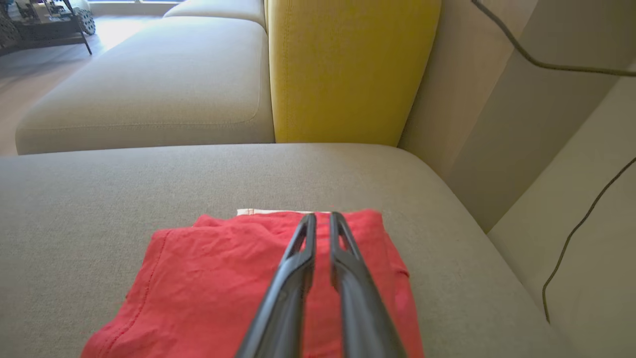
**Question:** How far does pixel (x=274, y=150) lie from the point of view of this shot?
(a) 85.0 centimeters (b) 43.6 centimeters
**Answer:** b

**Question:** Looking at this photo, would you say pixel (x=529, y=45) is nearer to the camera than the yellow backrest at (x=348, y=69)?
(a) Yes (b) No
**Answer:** a

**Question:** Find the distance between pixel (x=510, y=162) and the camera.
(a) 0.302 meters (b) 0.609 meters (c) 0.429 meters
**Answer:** c

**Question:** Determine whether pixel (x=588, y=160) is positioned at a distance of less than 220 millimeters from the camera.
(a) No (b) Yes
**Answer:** a

